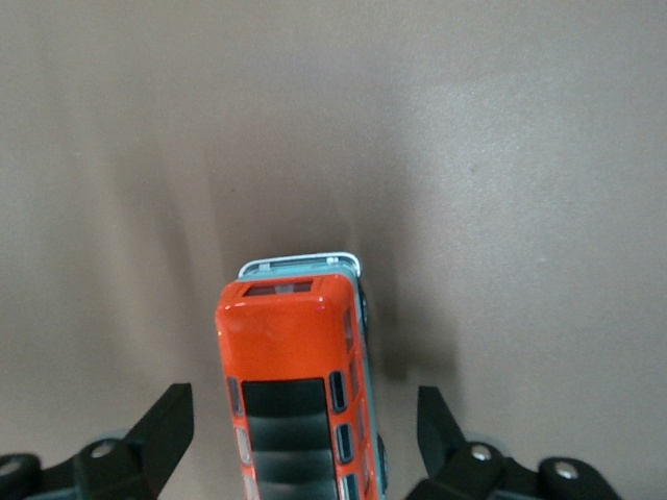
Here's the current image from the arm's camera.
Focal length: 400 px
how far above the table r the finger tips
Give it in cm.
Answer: 1.8
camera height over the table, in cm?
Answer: 16.8
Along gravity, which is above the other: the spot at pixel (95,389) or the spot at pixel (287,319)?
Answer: spot at pixel (287,319)
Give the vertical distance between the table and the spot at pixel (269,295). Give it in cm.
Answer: 4.9
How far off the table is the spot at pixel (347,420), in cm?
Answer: 5.1
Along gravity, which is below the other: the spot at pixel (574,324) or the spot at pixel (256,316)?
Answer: spot at pixel (574,324)
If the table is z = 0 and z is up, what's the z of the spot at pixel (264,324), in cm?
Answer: 5.4
